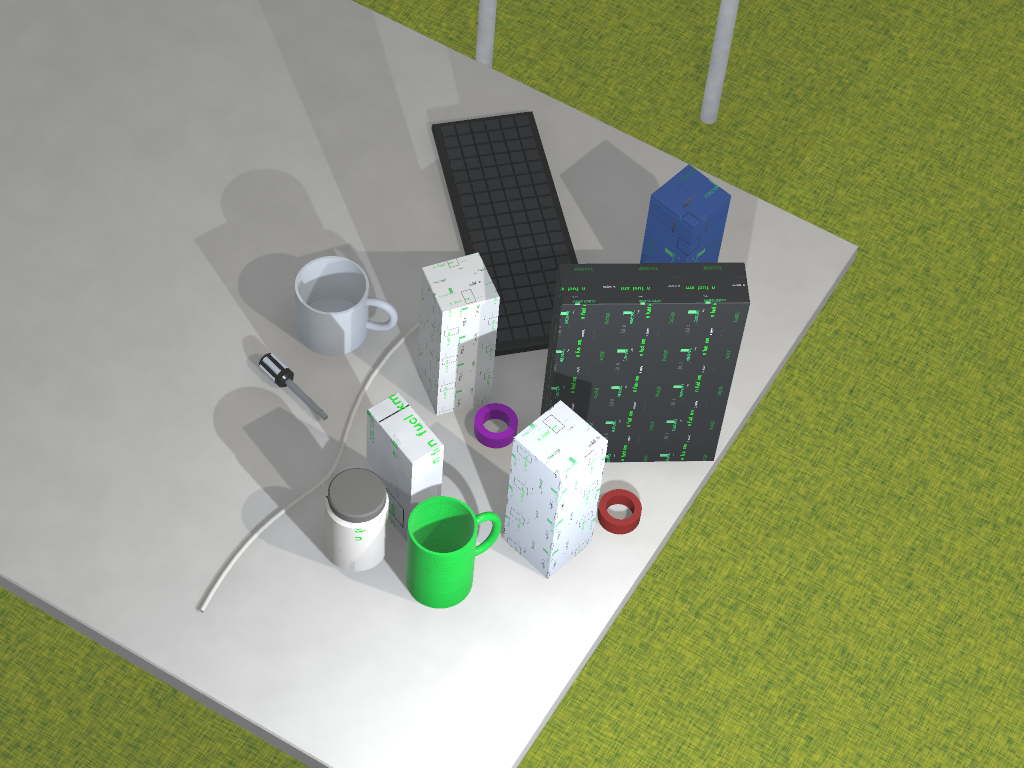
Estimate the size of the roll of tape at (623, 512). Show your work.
Physical span ≈ 4.8 cm
Edge pixels: (598, 508), (640, 515)
Span in the image = √((640 − 598)² + (515 − 508)²) = 43 px
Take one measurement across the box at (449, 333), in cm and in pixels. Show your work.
Physical span ≈ 9.1 cm
Edge pixels: (419, 332), (496, 335)
Span in the image = √((496 − 419)² + (335 − 332)²) = 77 px
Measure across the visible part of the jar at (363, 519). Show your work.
Physical span ≈ 6.6 cm
Edge pixels: (326, 519), (387, 519)
Span in the image = 387 − 326 = 61 px
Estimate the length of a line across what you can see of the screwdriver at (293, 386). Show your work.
Physical span ≈ 10.7 cm
Edge pixels: (263, 356), (325, 418)
Span in the image = √((325 − 263)² + (418 − 356)²) = 88 px
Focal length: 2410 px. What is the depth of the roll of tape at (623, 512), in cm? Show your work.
Depth = focal length × physical span / span in the image = 2410 × 4.8 / 43 = 269.0 cm
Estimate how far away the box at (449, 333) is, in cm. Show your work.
Depth = focal length × physical span / span in the image = 2410 × 9.1 / 77 = 284.8 cm
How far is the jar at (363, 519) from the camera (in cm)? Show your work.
Depth = focal length × physical span / span in the image = 2410 × 6.6 / 61 = 260.8 cm
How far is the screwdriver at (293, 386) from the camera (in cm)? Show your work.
Depth = focal length × physical span / span in the image = 2410 × 10.7 / 88 = 293.0 cm
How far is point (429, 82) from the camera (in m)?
3.083
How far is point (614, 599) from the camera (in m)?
2.662
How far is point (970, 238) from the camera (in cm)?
387.7
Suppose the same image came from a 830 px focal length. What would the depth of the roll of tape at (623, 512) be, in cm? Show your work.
Depth = focal length × physical span / span in the image = 830 × 4.8 / 43 = 92.7 cm
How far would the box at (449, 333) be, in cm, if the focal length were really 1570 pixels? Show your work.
Depth = focal length × physical span / span in the image = 1570 × 9.1 / 77 = 185.5 cm
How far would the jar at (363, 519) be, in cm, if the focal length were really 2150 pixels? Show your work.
Depth = focal length × physical span / span in the image = 2150 × 6.6 / 61 = 232.6 cm
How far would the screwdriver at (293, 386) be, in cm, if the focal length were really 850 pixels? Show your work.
Depth = focal length × physical span / span in the image = 850 × 10.7 / 88 = 103.4 cm
